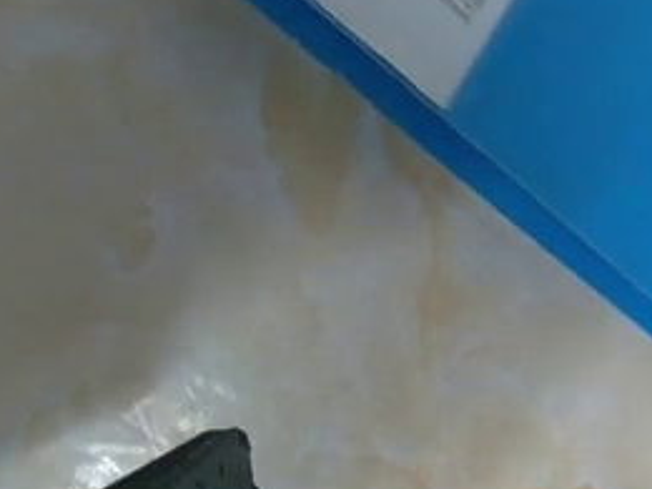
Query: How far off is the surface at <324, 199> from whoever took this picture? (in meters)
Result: about 0.176 meters
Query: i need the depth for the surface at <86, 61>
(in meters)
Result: about 0.157 meters
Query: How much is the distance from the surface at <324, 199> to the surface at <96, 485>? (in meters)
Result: about 0.056 meters
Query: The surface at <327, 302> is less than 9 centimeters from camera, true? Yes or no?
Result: no
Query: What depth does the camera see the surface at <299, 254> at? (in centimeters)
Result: about 17.6 centimeters
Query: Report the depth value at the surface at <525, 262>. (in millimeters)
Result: about 195 millimeters
